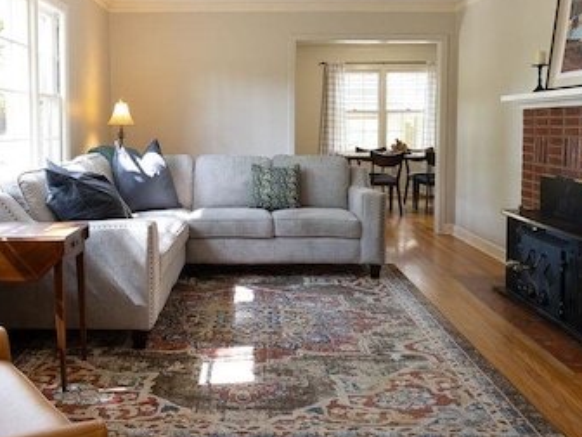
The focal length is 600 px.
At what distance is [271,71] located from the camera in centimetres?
633

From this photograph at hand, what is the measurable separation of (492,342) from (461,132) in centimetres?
333

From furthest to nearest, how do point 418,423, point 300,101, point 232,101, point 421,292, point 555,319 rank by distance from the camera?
1. point 300,101
2. point 232,101
3. point 421,292
4. point 555,319
5. point 418,423

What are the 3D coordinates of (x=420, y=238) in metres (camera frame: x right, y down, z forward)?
(1.32, 0.19, 6.36)

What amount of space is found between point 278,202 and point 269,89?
1.93 m

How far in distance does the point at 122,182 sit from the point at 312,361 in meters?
2.42

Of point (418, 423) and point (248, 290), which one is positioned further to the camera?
point (248, 290)

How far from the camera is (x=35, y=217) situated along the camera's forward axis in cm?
316

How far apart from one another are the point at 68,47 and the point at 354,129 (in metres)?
5.11

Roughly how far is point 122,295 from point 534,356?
2.12 metres

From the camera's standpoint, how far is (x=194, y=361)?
2996 millimetres

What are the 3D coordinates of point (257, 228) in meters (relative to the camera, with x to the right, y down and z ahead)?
(-0.26, 0.07, 4.56)

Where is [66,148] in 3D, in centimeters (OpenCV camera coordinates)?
(-187, -58, 483)

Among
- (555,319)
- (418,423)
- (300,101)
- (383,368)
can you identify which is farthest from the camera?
(300,101)

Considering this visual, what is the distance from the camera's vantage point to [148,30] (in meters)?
6.21

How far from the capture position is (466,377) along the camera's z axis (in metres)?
2.92

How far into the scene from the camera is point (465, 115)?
6143mm

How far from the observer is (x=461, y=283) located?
4581 mm

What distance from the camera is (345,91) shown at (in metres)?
8.92

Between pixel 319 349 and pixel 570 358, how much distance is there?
49.5 inches

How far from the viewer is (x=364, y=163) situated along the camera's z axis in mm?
9056

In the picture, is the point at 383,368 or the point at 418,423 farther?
the point at 383,368

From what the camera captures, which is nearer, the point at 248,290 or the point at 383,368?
the point at 383,368
